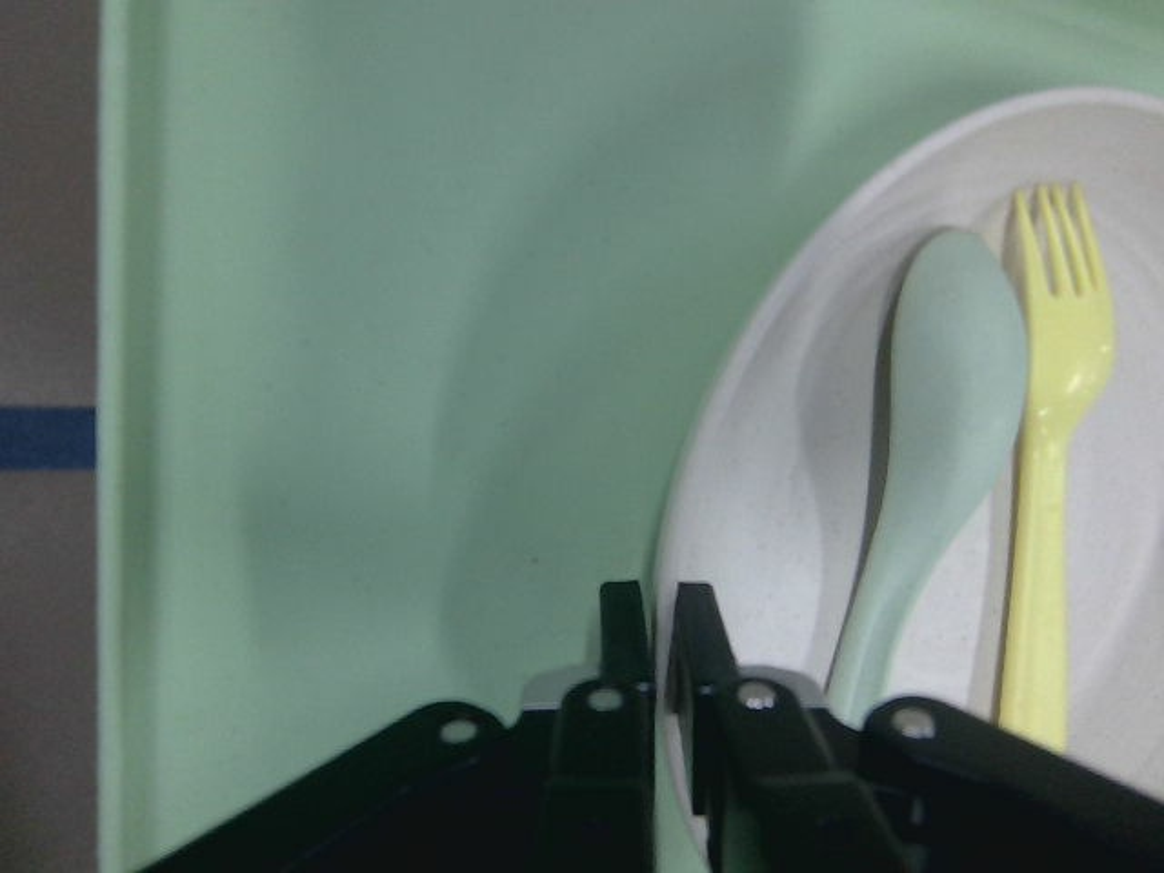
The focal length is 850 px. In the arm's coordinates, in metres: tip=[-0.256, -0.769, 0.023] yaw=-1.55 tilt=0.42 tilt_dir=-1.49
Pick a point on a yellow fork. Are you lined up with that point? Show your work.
Yellow fork: pixel (1061, 277)
Going straight down, the gripper lands at: (658, 639)
Error right in the image ≈ 0.100 m
Error up in the image ≈ 0.065 m
Image right, in the arm's axes = (cos(yaw), sin(yaw)) = (cos(-1.55), sin(-1.55)) = (0.021, -1.000)
Image up, in the arm's axes = (-sin(yaw), cos(yaw)) = (1.000, 0.021)
Move = error right * image right + error up * image up = 0.100 * (0.021, -1.000) + 0.065 * (1.000, 0.021) = (0.067, -0.099) m
New position = tip + move = (-0.256, -0.769) + (0.067, -0.099) = (-0.189, -0.868) m
Length of the move = sqrt(0.067^2 + (-0.099)^2) = 0.120 m
Lined up (within 0.02 m)? 0.120 >= 0.02, so no
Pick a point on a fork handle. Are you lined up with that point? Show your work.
Fork handle: pixel (1032, 695)
Going straight down, the gripper lands at: (658, 639)
Error right in the image ≈ 0.108 m
Error up in the image ≈ -0.039 m
Image right, in the arm's axes = (cos(yaw), sin(yaw)) = (cos(-1.55), sin(-1.55)) = (0.021, -1.000)
Image up, in the arm's axes = (-sin(yaw), cos(yaw)) = (1.000, 0.021)
Move = error right * image right + error up * image up = 0.108 * (0.021, -1.000) + (-0.039) * (1.000, 0.021) = (-0.037, -0.109) m
New position = tip + move = (-0.256, -0.769) + (-0.037, -0.109) = (-0.293, -0.878) m
Length of the move = sqrt((-0.037)^2 + (-0.109)^2) = 0.115 m
Lined up (within 0.02 m)? 0.115 >= 0.02, so no
